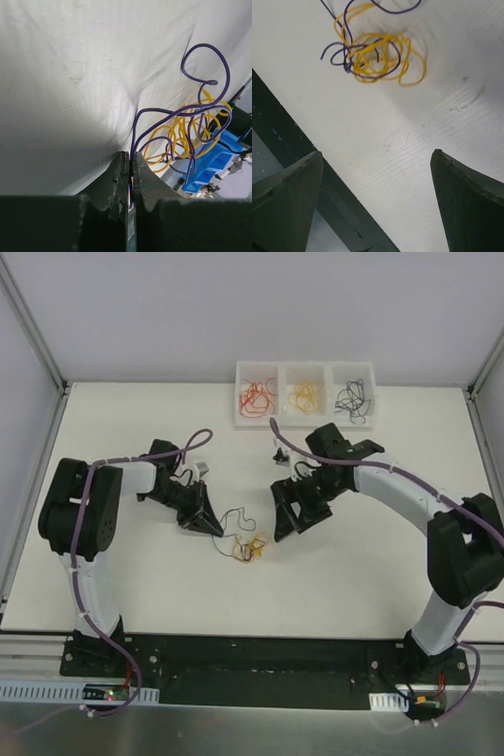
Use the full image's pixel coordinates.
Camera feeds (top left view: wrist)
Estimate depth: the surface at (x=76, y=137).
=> 95 millimetres
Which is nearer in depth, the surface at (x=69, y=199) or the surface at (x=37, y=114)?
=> The surface at (x=69, y=199)
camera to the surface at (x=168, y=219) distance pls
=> 29 millimetres
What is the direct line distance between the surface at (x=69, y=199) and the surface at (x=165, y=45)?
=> 97 millimetres
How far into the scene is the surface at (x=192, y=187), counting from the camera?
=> 1241 millimetres
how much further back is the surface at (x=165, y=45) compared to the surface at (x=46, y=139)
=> 31 millimetres
